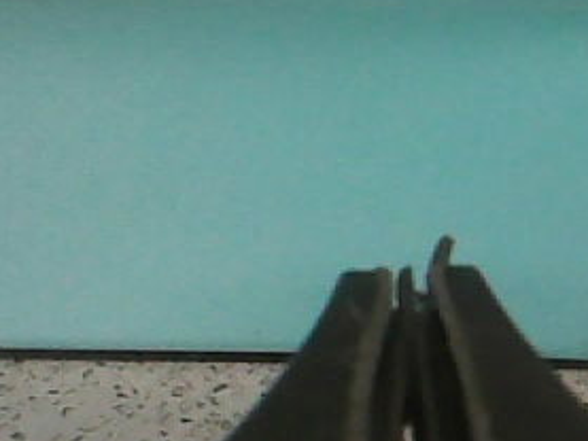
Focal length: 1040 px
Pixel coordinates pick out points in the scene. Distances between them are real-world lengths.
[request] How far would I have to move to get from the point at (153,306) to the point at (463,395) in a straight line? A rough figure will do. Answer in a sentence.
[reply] From the point at (153,306) to the point at (463,395) it is 14 cm.
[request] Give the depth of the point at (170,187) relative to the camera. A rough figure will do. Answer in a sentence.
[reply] From the lens, the point at (170,187) is about 21 cm away.
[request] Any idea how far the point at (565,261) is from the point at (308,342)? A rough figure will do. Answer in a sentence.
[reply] The Euclidean distance from the point at (565,261) to the point at (308,342) measures 12 cm.
